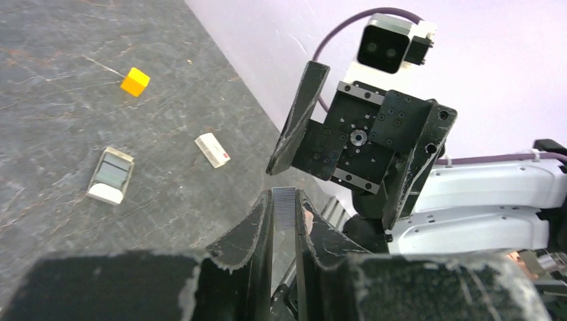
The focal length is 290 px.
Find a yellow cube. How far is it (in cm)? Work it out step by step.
Pixel: (136, 80)
Opposite edges: (129, 92), (142, 72)
Span in pixels = sqrt((142 - 129)^2 + (92 - 72)^2) = 24 px
Actual span: about 3.4 cm
Depth = focal length * actual span / span in pixels = 290 * 3.4 / 24 = 41.1 cm
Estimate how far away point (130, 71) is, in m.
0.393
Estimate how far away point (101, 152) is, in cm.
32.0
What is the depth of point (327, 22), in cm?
67.6
